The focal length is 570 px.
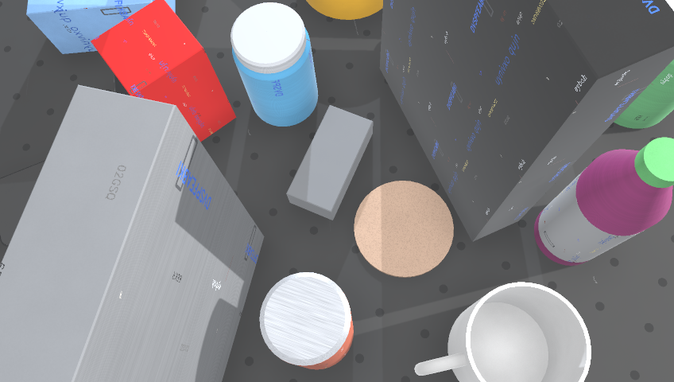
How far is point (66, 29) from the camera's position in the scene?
1.931ft

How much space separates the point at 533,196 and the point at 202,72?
29.9 cm

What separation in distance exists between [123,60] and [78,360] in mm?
292

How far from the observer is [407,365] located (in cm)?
50.9

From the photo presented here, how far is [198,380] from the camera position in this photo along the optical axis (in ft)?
1.434

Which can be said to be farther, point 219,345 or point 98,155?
point 219,345

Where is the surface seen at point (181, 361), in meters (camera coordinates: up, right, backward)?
(-0.116, -0.106, -0.388)

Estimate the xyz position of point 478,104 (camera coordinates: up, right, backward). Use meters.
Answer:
(0.059, 0.097, -0.392)

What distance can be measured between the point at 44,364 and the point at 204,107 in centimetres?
32.9

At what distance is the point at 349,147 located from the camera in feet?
1.792

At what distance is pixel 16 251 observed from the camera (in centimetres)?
26.9

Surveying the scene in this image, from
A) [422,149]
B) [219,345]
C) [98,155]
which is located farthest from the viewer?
[422,149]

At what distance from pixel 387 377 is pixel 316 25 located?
37.4 centimetres

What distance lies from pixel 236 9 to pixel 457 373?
444 millimetres

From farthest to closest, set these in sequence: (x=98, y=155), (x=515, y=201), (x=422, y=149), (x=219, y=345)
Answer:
(x=422, y=149), (x=219, y=345), (x=515, y=201), (x=98, y=155)

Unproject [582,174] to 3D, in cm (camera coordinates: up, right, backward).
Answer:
(1.2, 18.6, -43.3)

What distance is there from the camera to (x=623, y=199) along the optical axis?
0.392 meters

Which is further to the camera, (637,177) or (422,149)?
(422,149)

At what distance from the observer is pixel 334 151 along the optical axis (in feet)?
1.790

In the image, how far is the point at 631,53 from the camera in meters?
0.255

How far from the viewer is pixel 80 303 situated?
26.0 centimetres

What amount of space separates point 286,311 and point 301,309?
1.1 centimetres

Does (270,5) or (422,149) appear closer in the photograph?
(270,5)
